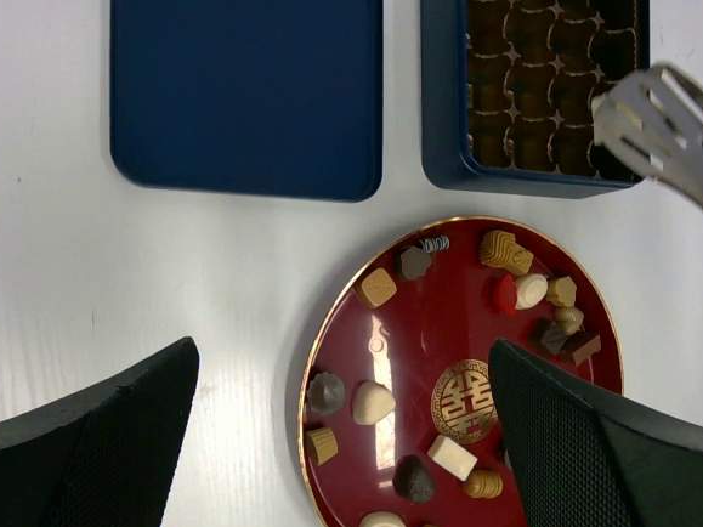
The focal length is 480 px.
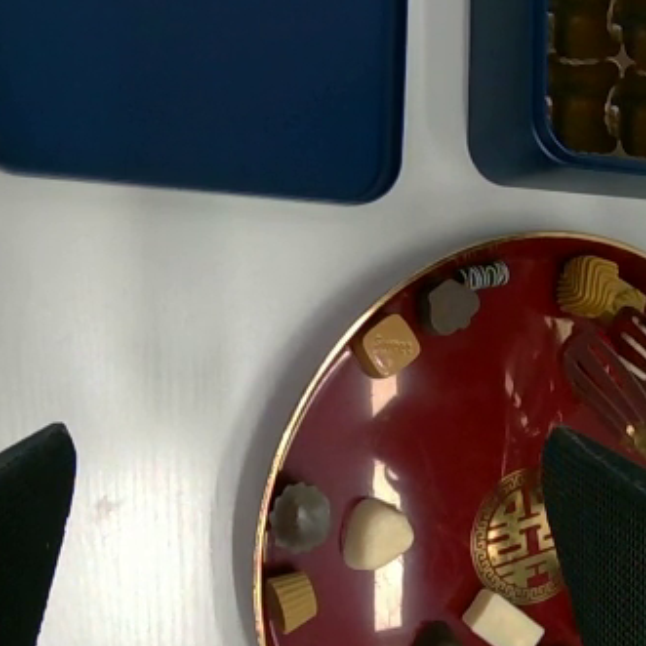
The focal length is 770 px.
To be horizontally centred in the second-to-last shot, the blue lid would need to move right.
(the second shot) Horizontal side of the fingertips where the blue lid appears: left
